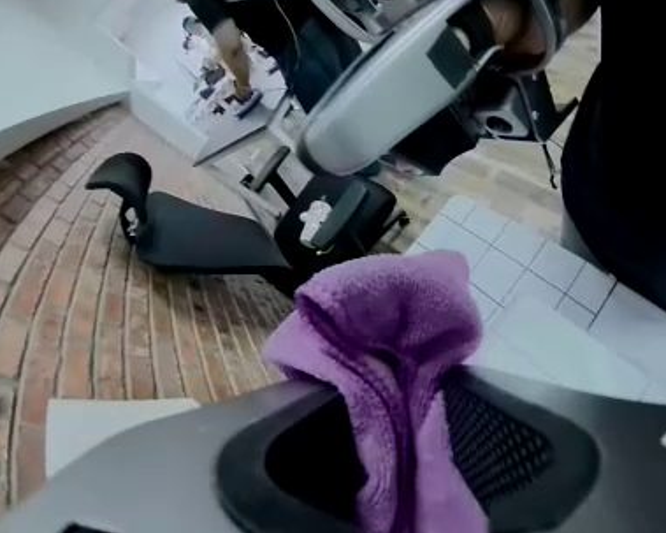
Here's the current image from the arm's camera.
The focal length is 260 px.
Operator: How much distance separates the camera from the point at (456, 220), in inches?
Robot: approximately 16.5 in
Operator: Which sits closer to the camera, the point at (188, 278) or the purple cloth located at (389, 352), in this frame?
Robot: the purple cloth located at (389, 352)
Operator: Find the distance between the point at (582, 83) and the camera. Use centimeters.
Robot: approximately 89.7 cm
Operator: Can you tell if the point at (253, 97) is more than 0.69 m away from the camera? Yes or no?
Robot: yes
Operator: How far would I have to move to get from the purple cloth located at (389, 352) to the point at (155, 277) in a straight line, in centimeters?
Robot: approximately 80.5 cm
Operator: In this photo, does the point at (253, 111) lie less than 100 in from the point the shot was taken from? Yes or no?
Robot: yes
